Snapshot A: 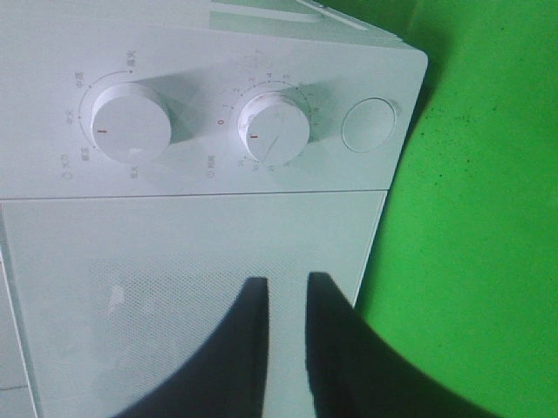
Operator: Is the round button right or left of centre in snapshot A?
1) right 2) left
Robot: 1
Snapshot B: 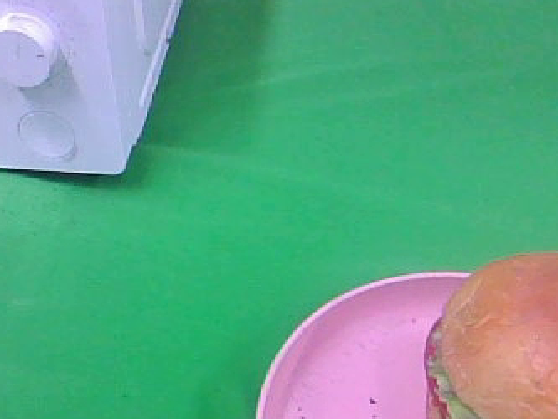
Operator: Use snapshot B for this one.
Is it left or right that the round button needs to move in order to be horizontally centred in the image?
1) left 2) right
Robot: 2
